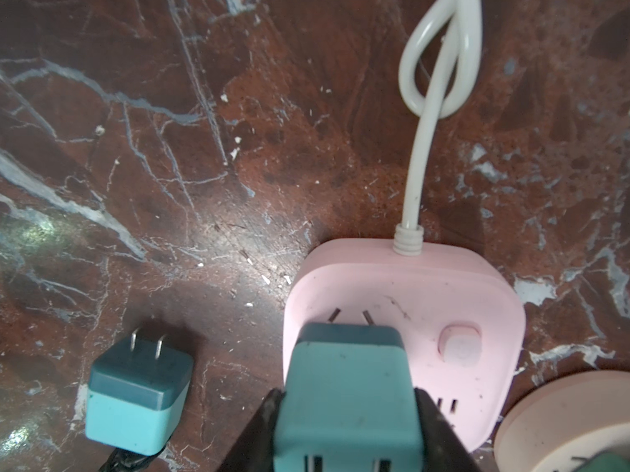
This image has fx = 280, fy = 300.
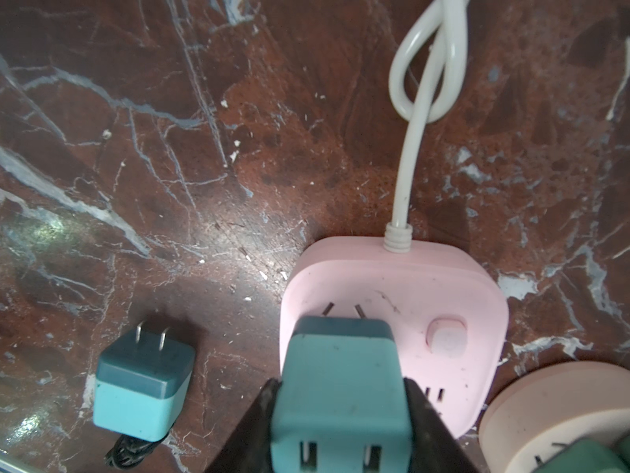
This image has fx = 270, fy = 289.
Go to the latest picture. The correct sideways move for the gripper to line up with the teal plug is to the left.
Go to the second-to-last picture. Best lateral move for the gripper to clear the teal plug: right.
